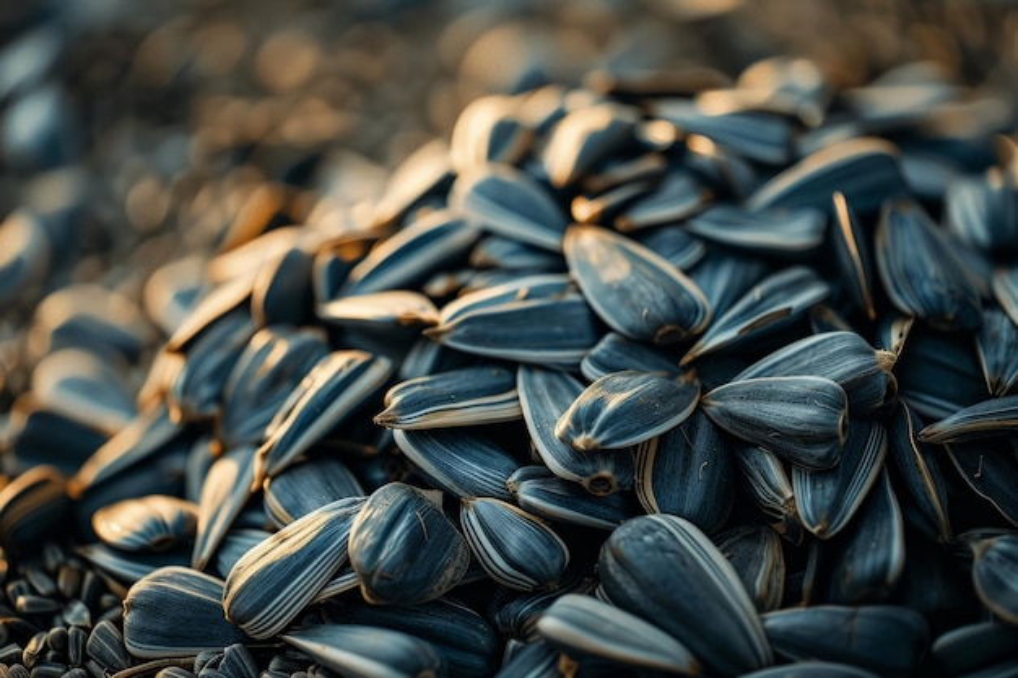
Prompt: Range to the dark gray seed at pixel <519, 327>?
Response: Approximately 116 mm.

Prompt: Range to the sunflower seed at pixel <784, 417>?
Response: Approximately 107 mm.

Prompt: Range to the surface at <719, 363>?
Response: Approximately 115 mm.

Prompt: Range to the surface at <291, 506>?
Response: Approximately 113 mm.

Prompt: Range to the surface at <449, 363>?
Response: Approximately 118 mm.

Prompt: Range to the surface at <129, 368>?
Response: Approximately 142 mm.

